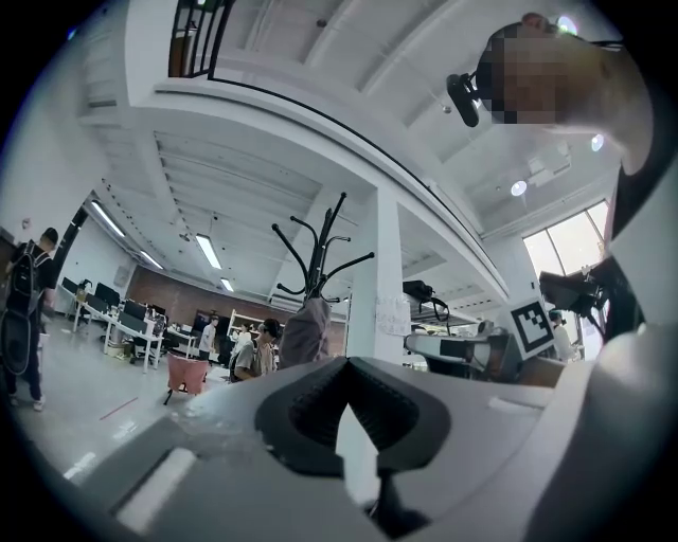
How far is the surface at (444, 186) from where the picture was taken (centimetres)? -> 344.6 centimetres
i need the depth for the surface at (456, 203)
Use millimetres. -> 3803 millimetres
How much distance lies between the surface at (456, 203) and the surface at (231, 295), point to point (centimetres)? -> 680.0 centimetres
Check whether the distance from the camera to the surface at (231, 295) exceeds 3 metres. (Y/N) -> Y
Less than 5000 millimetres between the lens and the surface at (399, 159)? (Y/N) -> Y
